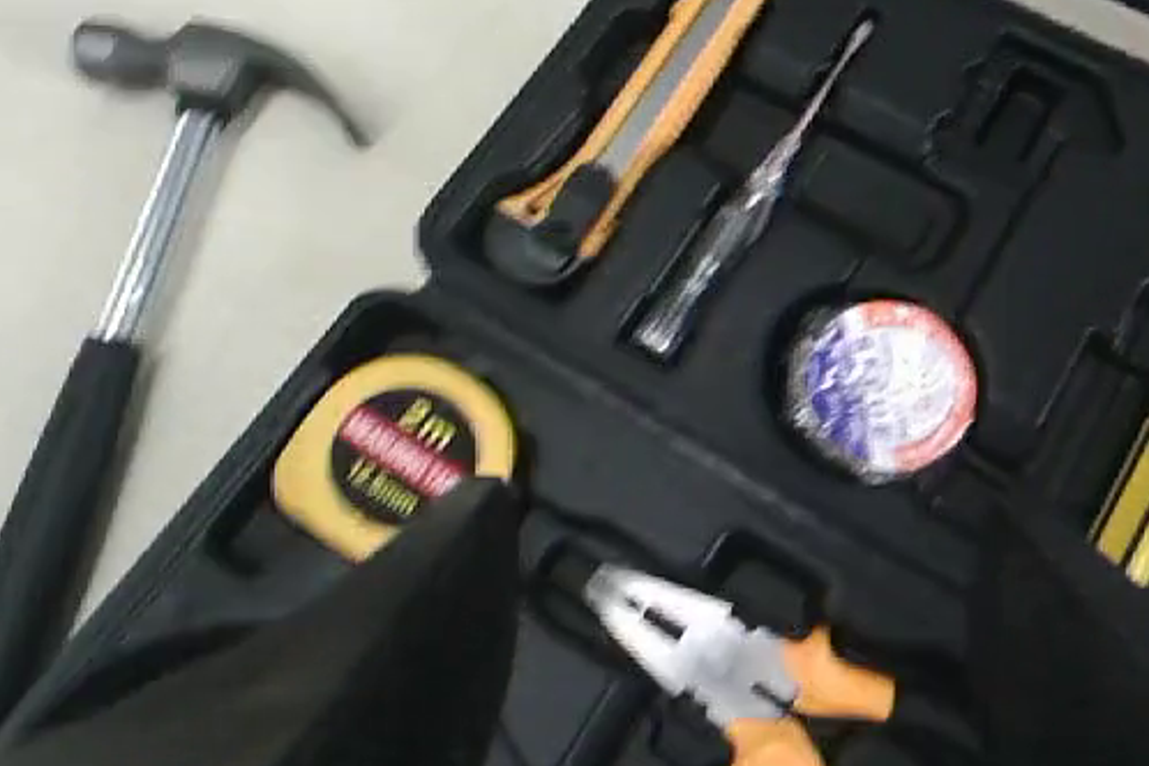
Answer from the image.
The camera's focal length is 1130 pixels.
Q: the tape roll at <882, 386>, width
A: around 1.9in
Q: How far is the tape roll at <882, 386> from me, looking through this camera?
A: around 11.9in
